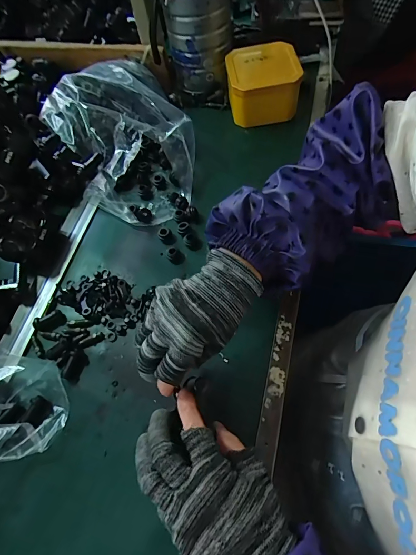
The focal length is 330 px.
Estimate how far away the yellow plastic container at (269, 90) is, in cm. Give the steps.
Edge pixels: (264, 43), (264, 125)
Actual size ≈ 12.3 cm
Size in the image = 125 - 43 = 82 px
Distance = focal length * actual size / size in the image = 330 * 12.3 / 82 = 49.5 cm
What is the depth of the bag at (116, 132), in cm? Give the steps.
Edge pixels: (72, 73), (171, 220)
Actual size ≈ 24.7 cm
Size in the image = sqrt((171 - 72)^2 + (220 - 73)^2) = 177 px
Distance = focal length * actual size / size in the image = 330 * 24.7 / 177 = 46.1 cm
